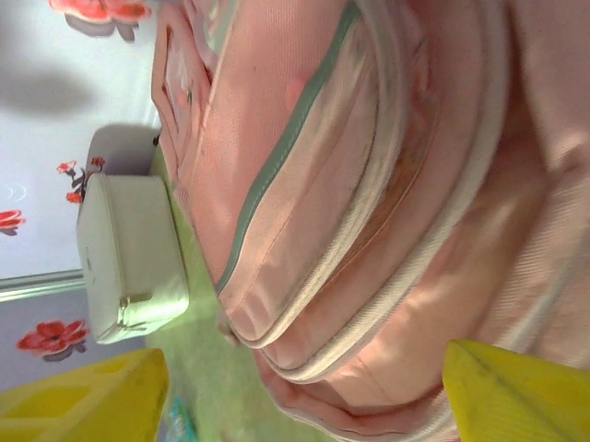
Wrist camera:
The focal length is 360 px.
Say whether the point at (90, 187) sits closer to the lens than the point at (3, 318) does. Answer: yep
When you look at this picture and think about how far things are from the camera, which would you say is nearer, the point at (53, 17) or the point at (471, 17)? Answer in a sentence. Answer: The point at (471, 17) is the nearer one.
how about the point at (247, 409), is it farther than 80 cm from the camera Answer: nope
